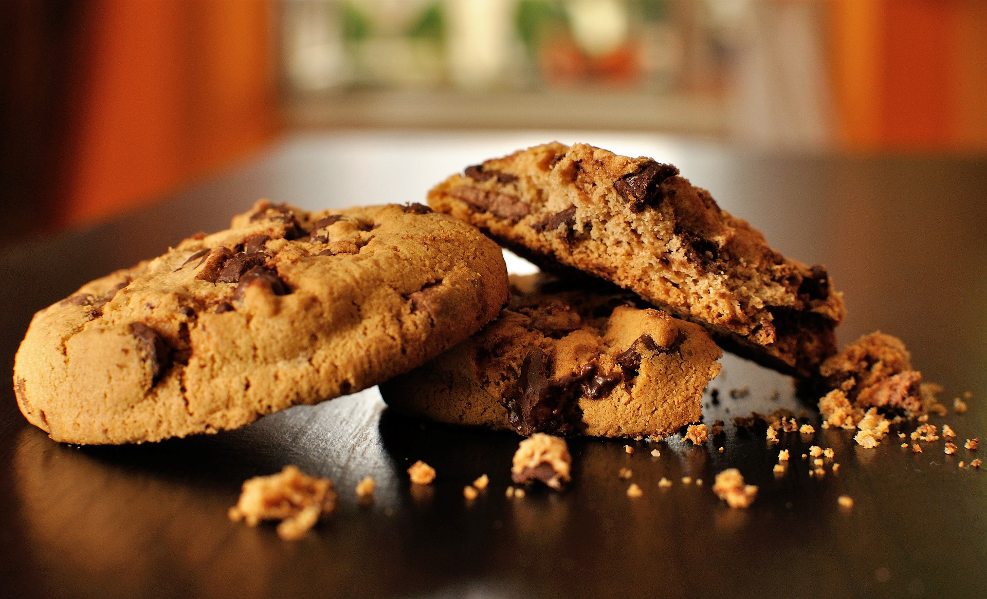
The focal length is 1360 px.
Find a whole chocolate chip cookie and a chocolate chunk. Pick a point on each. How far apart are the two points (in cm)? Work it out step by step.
Whole chocolate chip cookie: at (255, 323), depth ~ 16.2 cm
Chocolate chunk: at (493, 202), depth ~ 19.6 cm
Gap in the image plane ~ 3.3 cm
Depth gap = 19.6 - 16.2 = 3.4 cm
Total distance = sqrt(gap in the image plane**2 + depth gap**2) = sqrt(3.3**2 + 3.4**2) = 4.7 cm
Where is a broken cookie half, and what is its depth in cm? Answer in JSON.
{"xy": [567, 366], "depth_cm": 17.7}
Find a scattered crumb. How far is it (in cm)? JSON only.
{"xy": [285, 501], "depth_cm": 15.1}
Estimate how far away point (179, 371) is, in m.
0.164
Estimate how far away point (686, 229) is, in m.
0.186
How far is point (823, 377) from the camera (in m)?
0.194
